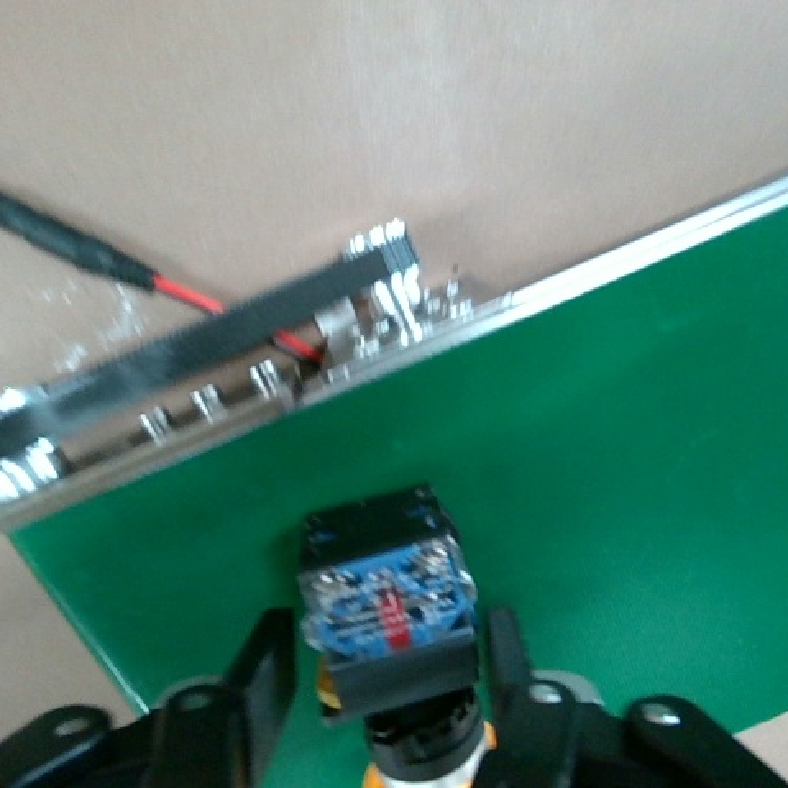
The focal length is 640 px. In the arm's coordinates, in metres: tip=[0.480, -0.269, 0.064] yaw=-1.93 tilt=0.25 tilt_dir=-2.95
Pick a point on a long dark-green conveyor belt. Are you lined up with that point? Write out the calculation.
Long dark-green conveyor belt: at (690, 463)
Where the gripper would land: (390, 641)
Error right in the image ≈ 0.079 m
Error up in the image ≈ 0.042 m
Image right, in the arm's axes = (cos(yaw), sin(yaw)) = (cos(-1.93), sin(-1.93)) = (-0.352, -0.936)
Image up, in the arm's axes = (-sin(yaw), cos(yaw)) = (0.936, -0.352)
Move = error right × image right + error up × image up = 0.079 × (-0.352, -0.936) + 0.042 × (0.936, -0.352) = (0.012, -0.089) m
Target = tip + move = (0.480, -0.269) + (0.012, -0.089) = (0.492, -0.358) m
Distance to move = √(0.012² + (-0.089)²) = 0.090 m
Lined up (within 0.02 m)? 0.090 ≥ 0.02, so no
